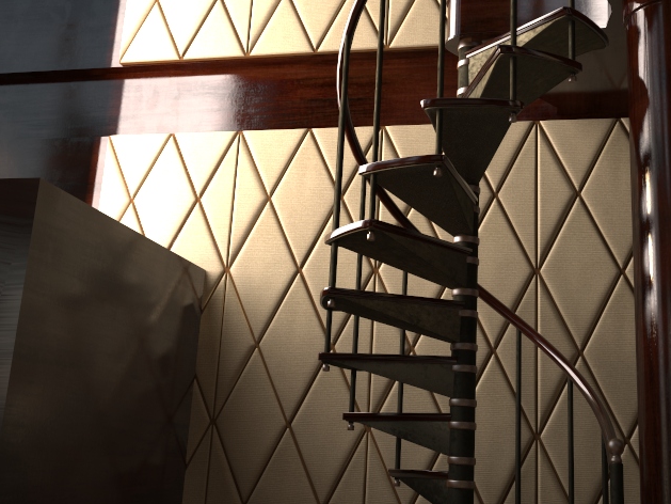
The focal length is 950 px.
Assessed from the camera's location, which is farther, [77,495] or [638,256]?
[77,495]

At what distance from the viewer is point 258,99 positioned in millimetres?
4024

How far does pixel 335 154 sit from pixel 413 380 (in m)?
1.19

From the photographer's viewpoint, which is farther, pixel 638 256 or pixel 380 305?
pixel 380 305

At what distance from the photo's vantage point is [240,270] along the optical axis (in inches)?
148

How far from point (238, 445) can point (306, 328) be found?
502 millimetres

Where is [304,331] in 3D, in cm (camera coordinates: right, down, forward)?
(-12, 30, 363)

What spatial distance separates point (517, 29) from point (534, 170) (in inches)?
30.6

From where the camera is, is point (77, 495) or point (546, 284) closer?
point (77, 495)

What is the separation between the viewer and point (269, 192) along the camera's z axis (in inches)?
150

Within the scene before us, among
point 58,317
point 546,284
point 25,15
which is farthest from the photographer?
point 25,15

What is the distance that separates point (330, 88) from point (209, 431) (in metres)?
1.48

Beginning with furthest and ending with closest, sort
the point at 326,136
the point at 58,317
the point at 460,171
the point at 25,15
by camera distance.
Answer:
the point at 25,15, the point at 326,136, the point at 460,171, the point at 58,317

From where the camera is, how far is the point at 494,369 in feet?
11.2

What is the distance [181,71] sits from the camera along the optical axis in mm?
4154

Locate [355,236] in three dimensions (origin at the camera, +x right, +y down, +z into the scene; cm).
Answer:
(6, -5, 277)

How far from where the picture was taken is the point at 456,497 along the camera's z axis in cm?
279

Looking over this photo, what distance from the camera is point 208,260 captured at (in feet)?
12.5

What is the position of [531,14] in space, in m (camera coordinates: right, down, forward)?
(0.64, -0.77, 3.03)

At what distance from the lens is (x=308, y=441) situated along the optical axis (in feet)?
11.6

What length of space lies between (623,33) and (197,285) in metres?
1.84

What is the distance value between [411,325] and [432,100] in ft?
2.26

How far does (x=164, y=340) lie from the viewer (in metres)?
3.44
